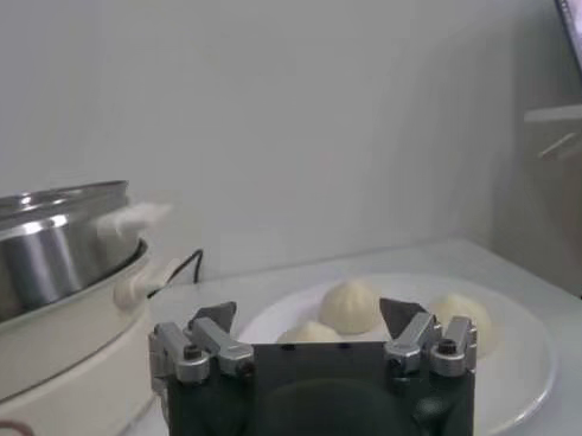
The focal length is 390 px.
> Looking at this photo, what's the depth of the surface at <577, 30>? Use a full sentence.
The range from the camera to the surface at <577, 30> is 60.4 cm.
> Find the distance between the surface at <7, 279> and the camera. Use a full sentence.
The distance from the camera to the surface at <7, 279> is 27.6 cm.
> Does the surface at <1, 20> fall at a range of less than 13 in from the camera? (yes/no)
no
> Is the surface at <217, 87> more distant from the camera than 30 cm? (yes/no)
yes
